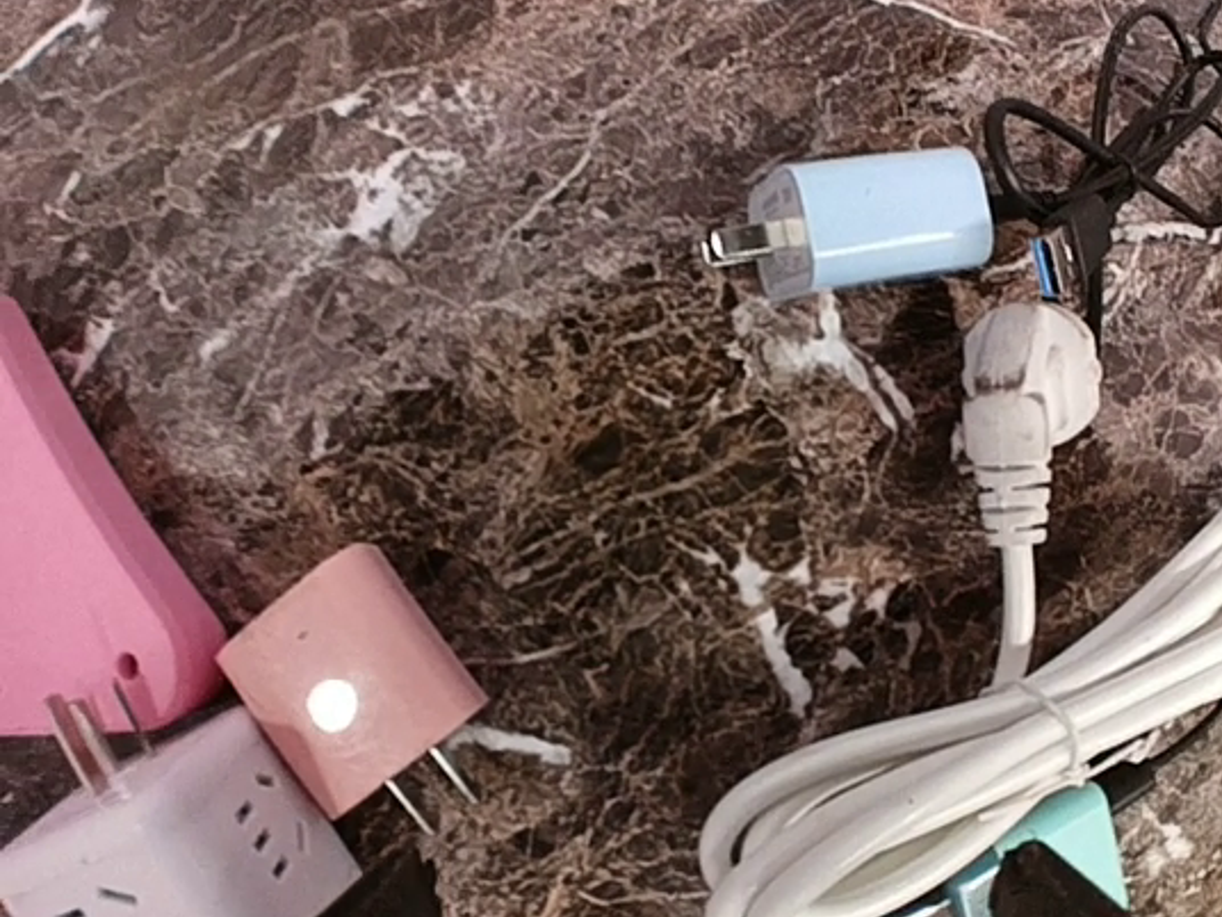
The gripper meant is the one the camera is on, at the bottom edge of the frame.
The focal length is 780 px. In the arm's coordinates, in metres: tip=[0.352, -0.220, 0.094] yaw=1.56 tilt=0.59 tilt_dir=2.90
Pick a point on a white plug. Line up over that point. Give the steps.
White plug: at (190, 861)
Spot straight below the gripper: (674, 775)
Gap right in the image ≈ -0.087 m
Gap up in the image ≈ -0.007 m
Image right, in the arm's axes = (cos(yaw), sin(yaw)) = (cos(1.56), sin(1.56)) = (0.011, 1.000)
Image up, in the arm's axes = (-sin(yaw), cos(yaw)) = (-1.000, 0.011)
Move = gap right × image right + gap up × image up = -0.087 × (0.011, 1.000) + (-0.007) × (-1.000, 0.011) = (0.006, -0.087) m
Target = tip + move = (0.352, -0.220) + (0.006, -0.087) = (0.358, -0.307) m
Length of the move = √(0.006² + (-0.087)²) = 0.087 m
Lined up before the move (within 0.02 m)? 0.087 ≥ 0.02, so no
